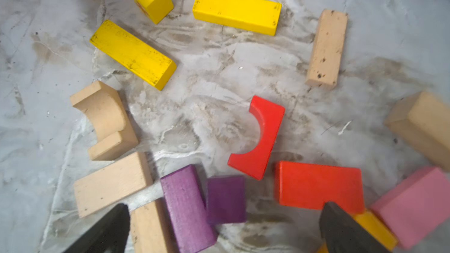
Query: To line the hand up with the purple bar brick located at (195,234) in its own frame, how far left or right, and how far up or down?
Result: left 2.5 cm, down 7.2 cm
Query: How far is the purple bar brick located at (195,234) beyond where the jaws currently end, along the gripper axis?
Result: approximately 3.5 cm
